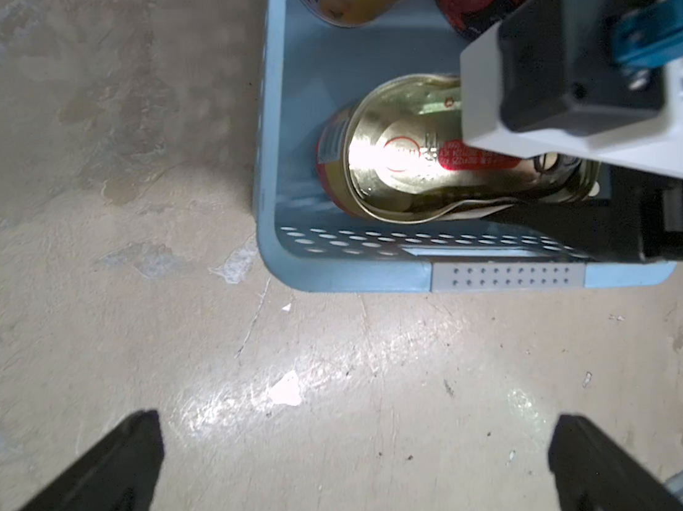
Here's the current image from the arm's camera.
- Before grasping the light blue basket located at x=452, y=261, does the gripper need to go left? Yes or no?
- no
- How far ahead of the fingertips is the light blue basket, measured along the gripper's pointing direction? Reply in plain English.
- Around 7.0 cm forward.
